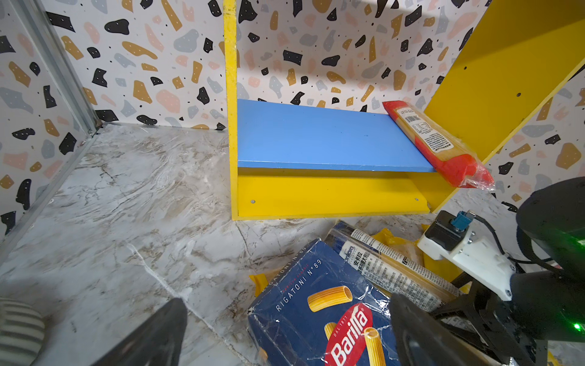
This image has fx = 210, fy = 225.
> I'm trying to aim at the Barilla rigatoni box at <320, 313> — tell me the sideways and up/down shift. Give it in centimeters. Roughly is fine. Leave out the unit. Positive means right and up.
(+4, -14)
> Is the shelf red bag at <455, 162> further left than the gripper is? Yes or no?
no
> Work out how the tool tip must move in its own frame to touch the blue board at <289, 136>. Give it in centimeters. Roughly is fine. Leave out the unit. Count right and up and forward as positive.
(+1, +0, +33)
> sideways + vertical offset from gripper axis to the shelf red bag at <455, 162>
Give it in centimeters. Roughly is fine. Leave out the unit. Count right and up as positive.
(+31, -3)
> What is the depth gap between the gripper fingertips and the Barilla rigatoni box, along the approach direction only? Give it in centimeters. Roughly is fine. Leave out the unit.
10
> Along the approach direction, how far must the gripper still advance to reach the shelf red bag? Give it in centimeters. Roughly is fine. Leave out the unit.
29
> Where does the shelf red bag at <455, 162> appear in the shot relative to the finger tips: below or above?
above
